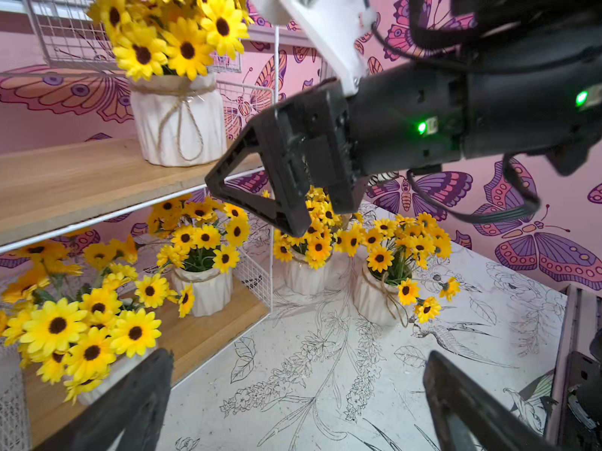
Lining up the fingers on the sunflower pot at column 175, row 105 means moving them 11.1 cm left and 7.2 cm up.
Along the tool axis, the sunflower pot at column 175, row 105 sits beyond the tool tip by 18.8 cm.
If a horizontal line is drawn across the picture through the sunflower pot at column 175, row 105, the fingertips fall below it.
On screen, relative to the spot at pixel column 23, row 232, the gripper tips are lower.
